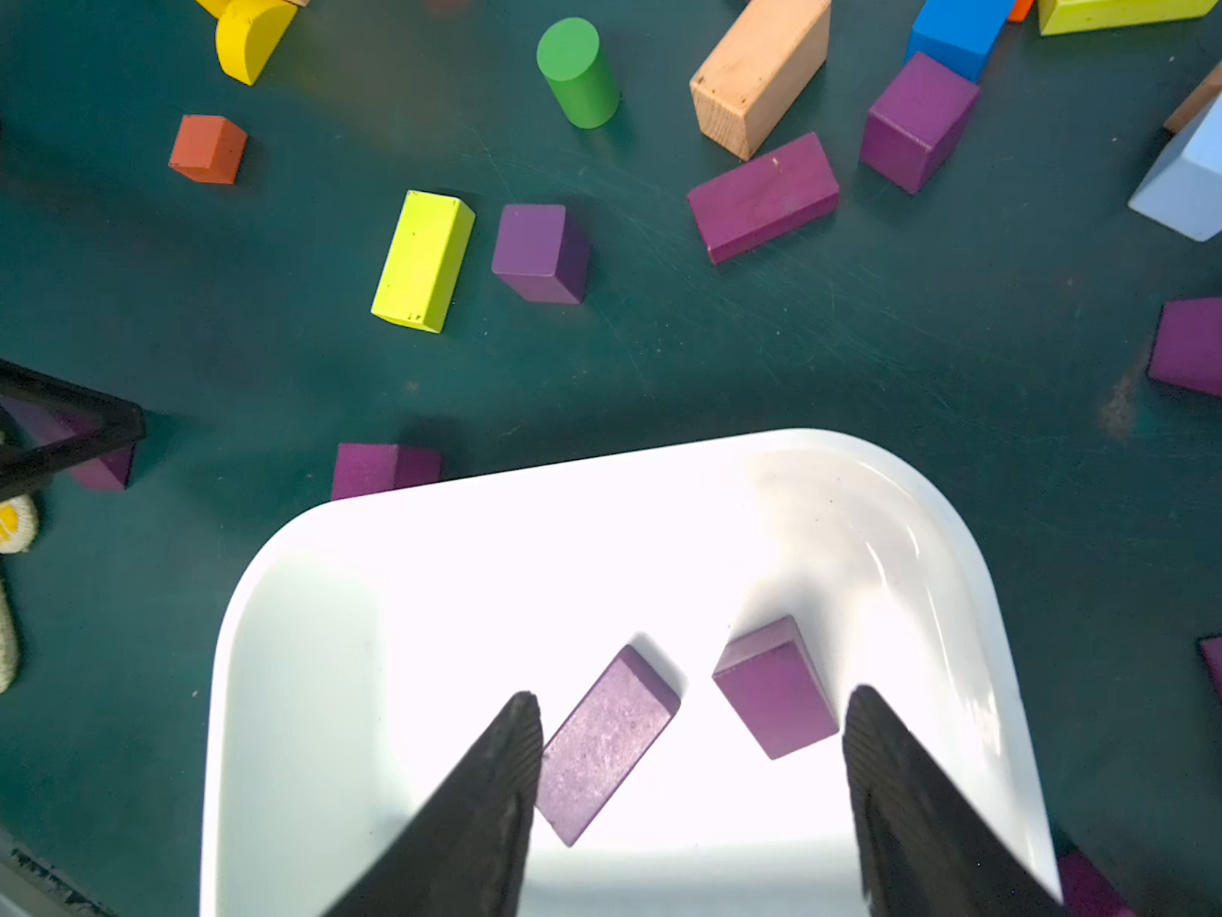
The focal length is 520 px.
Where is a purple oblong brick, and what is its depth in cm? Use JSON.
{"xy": [765, 676], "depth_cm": 17.2}
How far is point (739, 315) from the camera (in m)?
0.23
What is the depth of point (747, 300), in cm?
22.6
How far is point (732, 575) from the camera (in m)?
0.21
